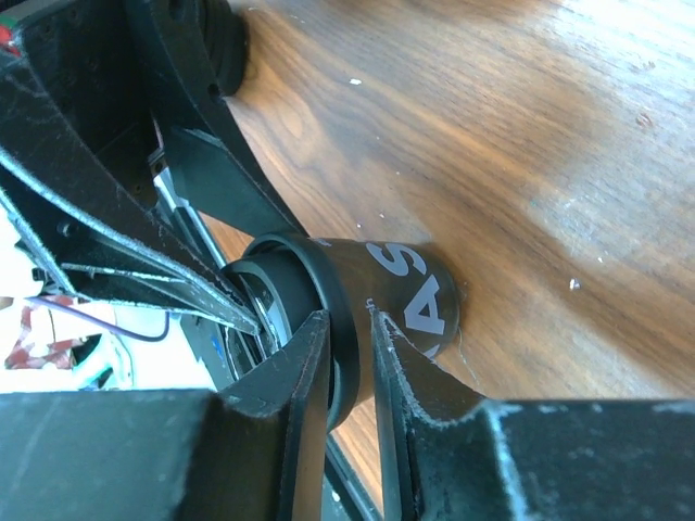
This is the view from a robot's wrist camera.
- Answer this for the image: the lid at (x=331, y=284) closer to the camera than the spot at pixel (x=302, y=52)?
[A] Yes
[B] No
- A
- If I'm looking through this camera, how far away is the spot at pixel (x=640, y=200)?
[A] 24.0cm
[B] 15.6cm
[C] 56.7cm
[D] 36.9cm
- B
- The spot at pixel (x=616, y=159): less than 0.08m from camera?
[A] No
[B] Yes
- A
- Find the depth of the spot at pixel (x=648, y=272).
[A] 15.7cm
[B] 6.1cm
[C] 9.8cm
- A
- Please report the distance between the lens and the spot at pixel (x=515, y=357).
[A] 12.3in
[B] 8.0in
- B
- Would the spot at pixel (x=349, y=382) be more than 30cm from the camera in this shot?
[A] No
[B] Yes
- A
